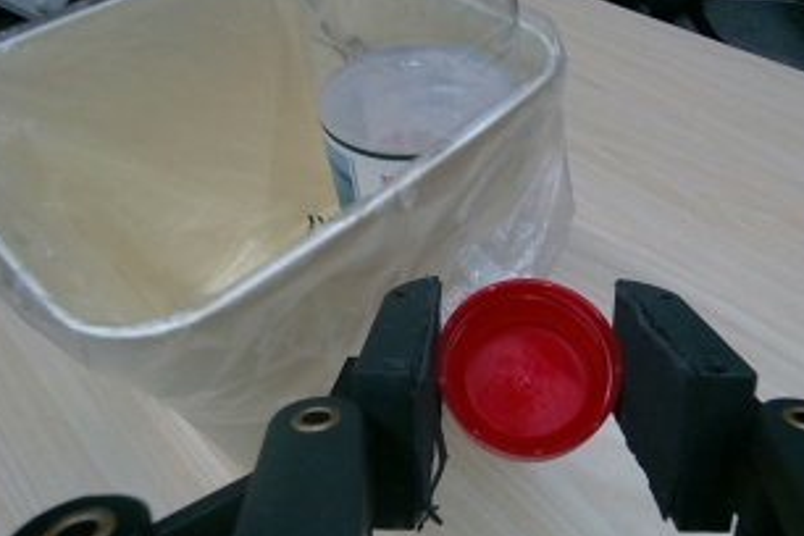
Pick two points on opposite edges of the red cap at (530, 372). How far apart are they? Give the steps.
True size ~ 2.9 cm
Opposite edges: (530, 279), (530, 458)
Size in pixels = 458 - 279 = 179 px
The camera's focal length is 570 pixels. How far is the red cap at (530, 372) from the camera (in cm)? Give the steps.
Depth = focal length * true size / size in pixels = 570 * 2.9 / 179 = 9.2 cm
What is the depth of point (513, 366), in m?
0.096
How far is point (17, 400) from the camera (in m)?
0.268
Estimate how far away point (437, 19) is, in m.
0.158
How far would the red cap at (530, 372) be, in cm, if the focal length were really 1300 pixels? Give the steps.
Depth = focal length * true size / size in pixels = 1300 * 2.9 / 179 = 21.1 cm
